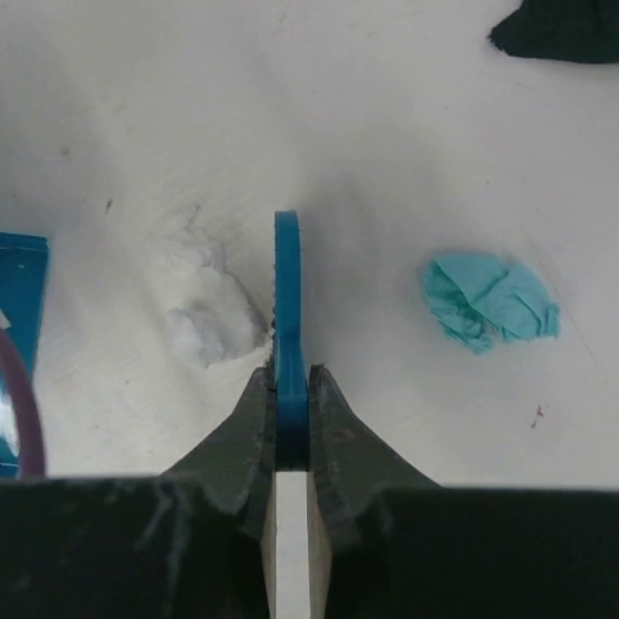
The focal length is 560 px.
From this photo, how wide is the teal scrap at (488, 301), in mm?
It measures about 52mm.
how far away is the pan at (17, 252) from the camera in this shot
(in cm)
I'd estimate 28cm.
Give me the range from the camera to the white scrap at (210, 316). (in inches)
Estimated at 11in.
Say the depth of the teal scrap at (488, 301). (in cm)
Somewhere near 25cm.
